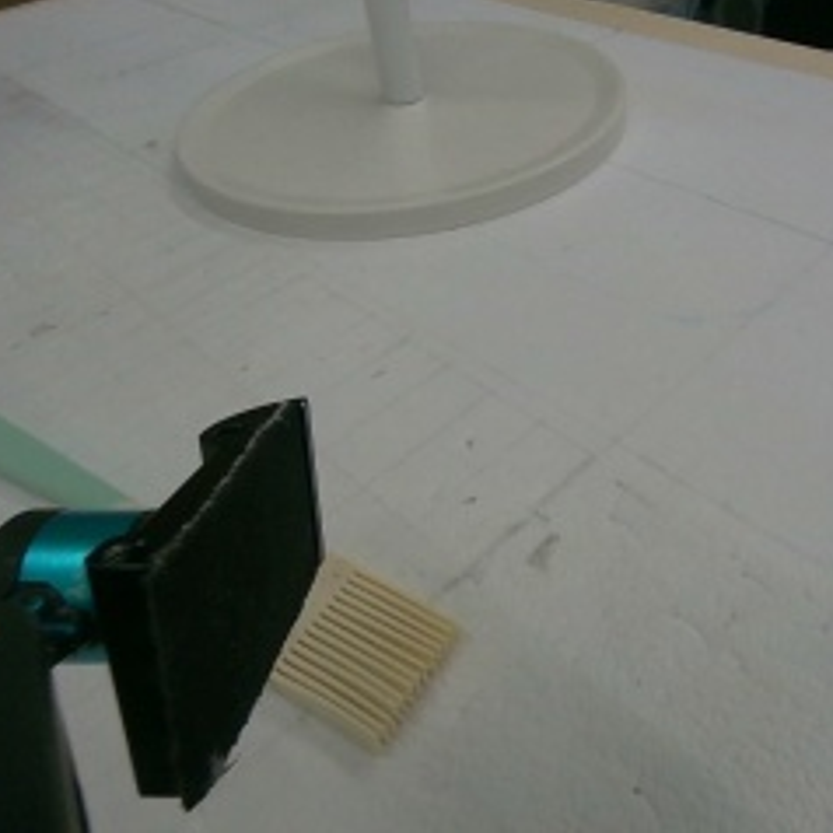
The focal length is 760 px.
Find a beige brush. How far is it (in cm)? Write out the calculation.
Position in the image: (369, 649)
Edges: (318, 716), (398, 588)
Size in pixels = √((398 - 318)² + (716 - 588)²) = 151 px
Physical size ≈ 3.1 cm
Depth = focal length · physical size / size in pixels = 760 · 3.1 / 151 = 15.6 cm
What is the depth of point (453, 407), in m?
0.220
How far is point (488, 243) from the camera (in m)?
0.282
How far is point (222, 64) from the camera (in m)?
0.441
